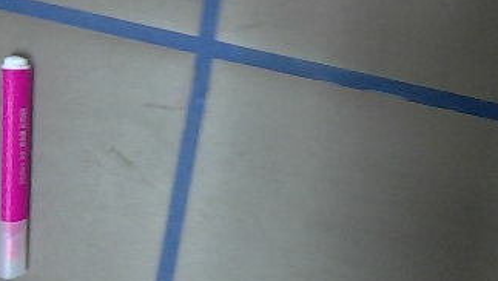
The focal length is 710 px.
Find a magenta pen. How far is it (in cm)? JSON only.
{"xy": [17, 71], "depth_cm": 41.3}
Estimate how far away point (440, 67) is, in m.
0.413
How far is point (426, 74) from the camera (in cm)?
41.4
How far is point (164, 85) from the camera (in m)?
0.419
